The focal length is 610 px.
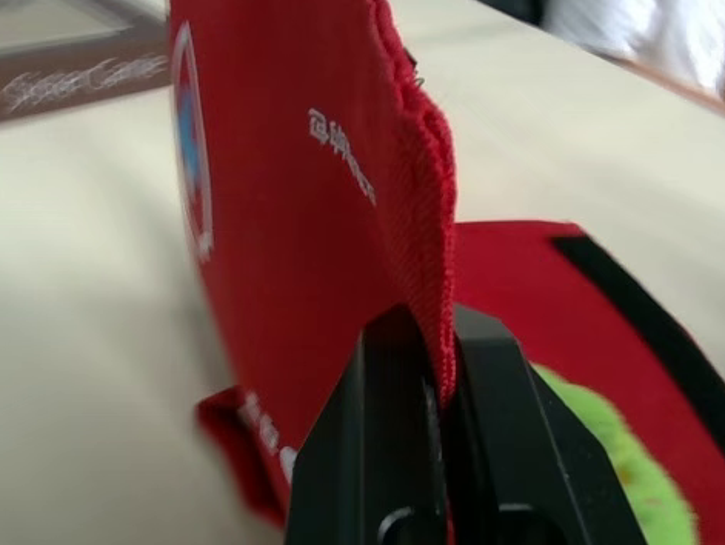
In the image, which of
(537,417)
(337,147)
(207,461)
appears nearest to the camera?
(537,417)

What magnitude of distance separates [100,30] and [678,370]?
36.4cm

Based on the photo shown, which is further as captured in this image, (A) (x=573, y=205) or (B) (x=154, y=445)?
(A) (x=573, y=205)

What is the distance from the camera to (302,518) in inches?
2.38

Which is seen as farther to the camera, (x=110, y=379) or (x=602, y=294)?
(x=602, y=294)

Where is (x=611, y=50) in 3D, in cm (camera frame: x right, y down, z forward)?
(36.4, -32.4, 86.7)

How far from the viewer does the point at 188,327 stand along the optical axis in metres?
0.233

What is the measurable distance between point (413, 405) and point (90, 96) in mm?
370

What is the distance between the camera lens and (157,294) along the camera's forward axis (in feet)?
0.795

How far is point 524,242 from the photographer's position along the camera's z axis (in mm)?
316

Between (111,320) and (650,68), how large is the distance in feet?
3.019

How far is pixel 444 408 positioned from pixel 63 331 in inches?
7.51

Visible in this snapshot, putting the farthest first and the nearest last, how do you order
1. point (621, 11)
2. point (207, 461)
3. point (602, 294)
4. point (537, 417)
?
1. point (621, 11)
2. point (602, 294)
3. point (207, 461)
4. point (537, 417)

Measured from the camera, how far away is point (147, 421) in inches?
7.83

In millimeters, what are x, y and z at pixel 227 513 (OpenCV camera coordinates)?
(-40, 71, 179)

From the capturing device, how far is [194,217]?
0.690 feet

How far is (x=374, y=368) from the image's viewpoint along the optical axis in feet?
0.224

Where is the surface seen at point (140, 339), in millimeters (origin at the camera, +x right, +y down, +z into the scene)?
(-81, 25, 224)

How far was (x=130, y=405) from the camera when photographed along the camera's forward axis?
0.202 metres

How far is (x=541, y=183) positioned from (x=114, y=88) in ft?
0.921

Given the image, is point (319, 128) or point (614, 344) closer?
point (319, 128)

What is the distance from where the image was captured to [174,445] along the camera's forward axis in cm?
19.4

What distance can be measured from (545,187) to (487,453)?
357 millimetres
